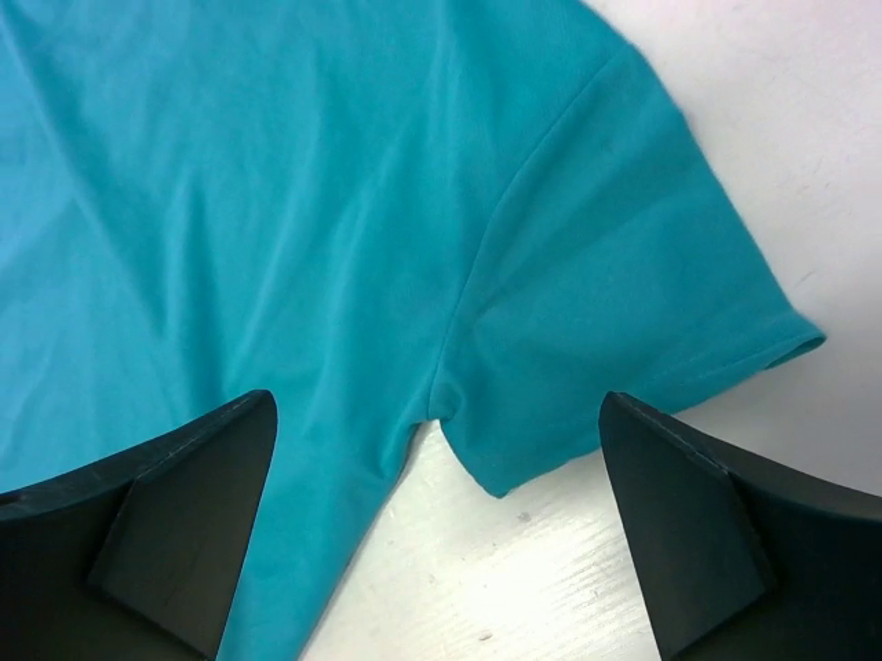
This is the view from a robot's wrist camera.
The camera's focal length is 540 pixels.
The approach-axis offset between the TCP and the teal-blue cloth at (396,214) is 0.122 m.
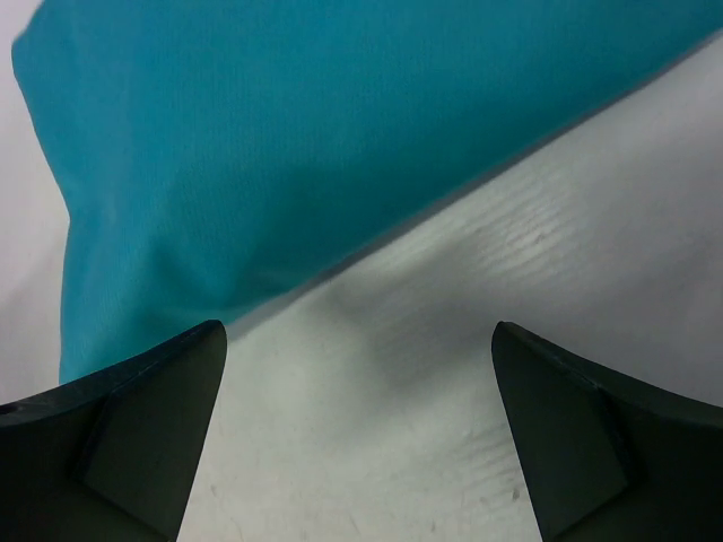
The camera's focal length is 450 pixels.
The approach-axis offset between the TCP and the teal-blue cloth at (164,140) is 0.044 m.
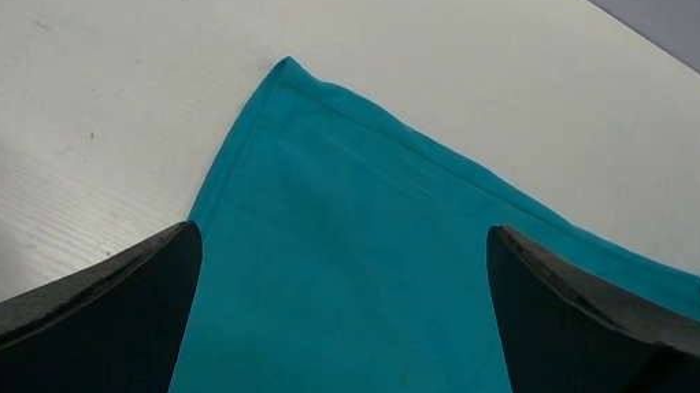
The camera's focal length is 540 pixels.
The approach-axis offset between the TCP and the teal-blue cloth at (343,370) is 0.031 m.
